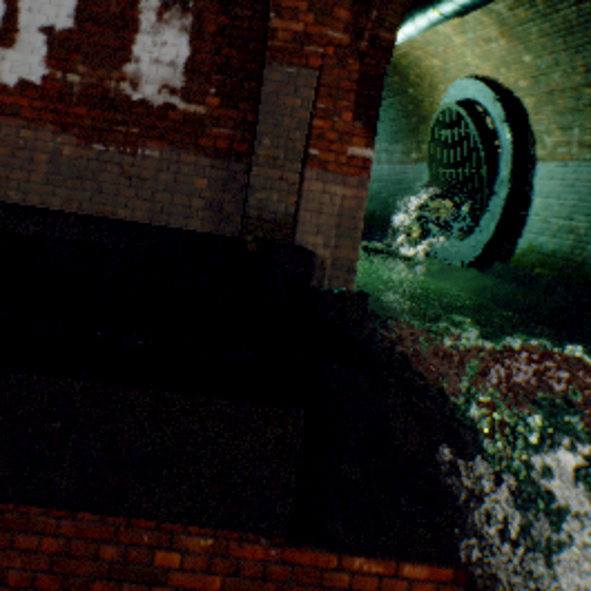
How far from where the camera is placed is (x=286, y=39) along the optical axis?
232 inches

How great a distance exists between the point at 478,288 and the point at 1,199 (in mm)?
7988

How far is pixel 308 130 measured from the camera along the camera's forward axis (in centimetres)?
626

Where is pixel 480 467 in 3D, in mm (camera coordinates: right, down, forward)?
(1006, 897, 4523)

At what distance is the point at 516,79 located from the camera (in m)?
11.5

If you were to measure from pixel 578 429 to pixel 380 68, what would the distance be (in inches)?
130

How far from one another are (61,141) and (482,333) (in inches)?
228

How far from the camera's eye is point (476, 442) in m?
4.49

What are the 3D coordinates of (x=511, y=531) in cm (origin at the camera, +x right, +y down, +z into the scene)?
(117, 125, 463)

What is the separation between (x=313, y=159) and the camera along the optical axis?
626 cm

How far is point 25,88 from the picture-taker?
5746 millimetres

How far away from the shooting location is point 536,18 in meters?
10.1

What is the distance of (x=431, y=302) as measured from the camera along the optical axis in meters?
11.2

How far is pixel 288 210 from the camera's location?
622 centimetres

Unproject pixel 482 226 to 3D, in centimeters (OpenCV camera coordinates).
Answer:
(305, -125, 1237)
